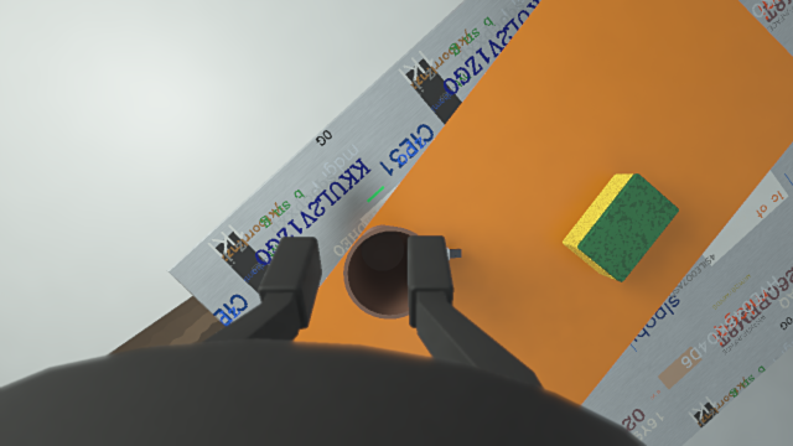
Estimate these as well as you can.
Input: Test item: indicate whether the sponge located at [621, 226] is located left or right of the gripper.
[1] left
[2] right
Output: 2
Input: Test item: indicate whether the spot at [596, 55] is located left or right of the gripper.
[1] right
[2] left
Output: 1
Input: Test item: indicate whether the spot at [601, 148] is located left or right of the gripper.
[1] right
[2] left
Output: 1
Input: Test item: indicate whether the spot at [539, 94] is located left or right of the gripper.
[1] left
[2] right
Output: 2
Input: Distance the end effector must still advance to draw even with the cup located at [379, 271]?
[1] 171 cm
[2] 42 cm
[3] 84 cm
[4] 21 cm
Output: 4
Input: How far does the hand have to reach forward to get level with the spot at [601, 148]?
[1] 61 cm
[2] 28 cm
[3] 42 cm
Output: 2
